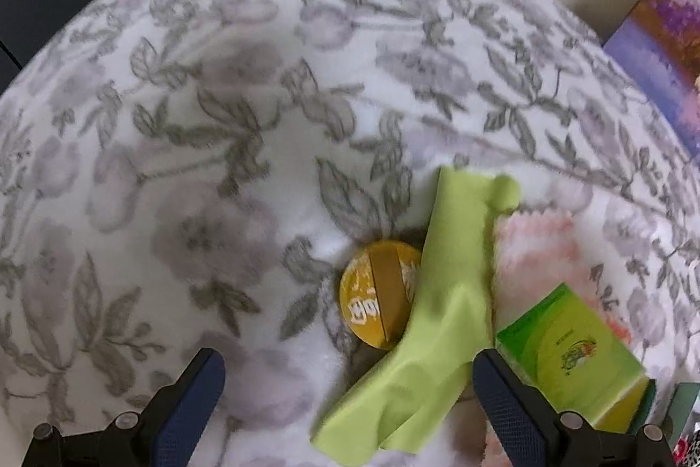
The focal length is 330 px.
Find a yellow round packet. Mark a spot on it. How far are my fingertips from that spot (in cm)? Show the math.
Where the fingertips would meet: pixel (345, 347), depth ≈ 13.1 cm
Yellow round packet: pixel (375, 289), depth ≈ 15.1 cm
Forward = object depth - fingertip depth = 15.1 - 13.1 = 2.0 cm
Right of the fingertips ≈ 1.4 cm
Down from the fingertips ≈ -2.2 cm
Straight-line distance = √(forward² + right² + down²) = √(2.0² + 1.4² + (-2.2)²) = 3.3 cm
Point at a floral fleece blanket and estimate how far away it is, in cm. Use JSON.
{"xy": [256, 108], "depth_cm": 18.0}
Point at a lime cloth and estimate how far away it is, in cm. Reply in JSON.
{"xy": [394, 410], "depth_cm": 14.4}
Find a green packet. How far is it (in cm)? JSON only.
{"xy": [557, 347], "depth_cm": 11.8}
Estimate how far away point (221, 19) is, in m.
0.199
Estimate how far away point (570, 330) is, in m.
0.120
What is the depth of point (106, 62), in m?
0.185
